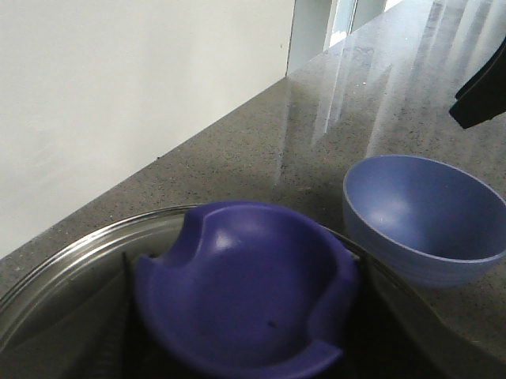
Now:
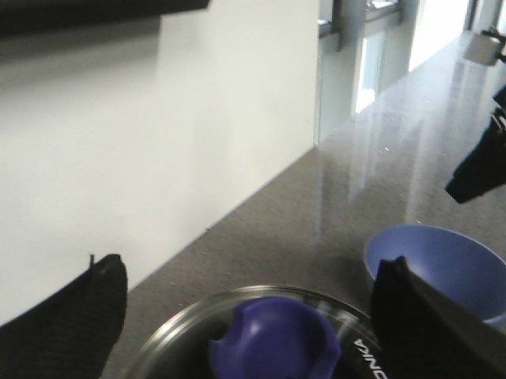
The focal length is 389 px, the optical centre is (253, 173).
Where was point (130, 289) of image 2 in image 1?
[56, 221]
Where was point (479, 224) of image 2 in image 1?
[460, 162]
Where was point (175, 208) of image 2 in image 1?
[117, 128]
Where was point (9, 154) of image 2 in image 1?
out of view
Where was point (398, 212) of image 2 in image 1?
[375, 146]
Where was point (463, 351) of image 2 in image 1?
on the gripper
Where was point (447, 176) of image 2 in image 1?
[427, 113]
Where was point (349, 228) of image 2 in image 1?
[321, 162]
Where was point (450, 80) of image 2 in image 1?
[429, 20]
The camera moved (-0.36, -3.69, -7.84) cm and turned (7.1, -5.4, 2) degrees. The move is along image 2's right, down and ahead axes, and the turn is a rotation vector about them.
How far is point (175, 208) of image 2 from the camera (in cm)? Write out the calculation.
Same point in image 1: (117, 128)
Lens distortion: small
Without the rotation = (117, 128) rotated by (-7.1, 5.4, -2) degrees = (157, 181)
Disparity in y = 181 - 208 = -27 px
Pixels from centre = 181 - 173 = 8 px
Depth = (focal length * move down - pixels from centre * move ahead) / disparity = (389 * (-3.69) - 8 * (-7.84)) / (-27) = (-1435.41 - (-62.72)) / (-27) = -1372.69 / (-27) = 50.8 cm
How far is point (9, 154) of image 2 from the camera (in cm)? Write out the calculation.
Same point in image 1: out of view, so can't triangulate
Depth by eye: about 31.6 cm
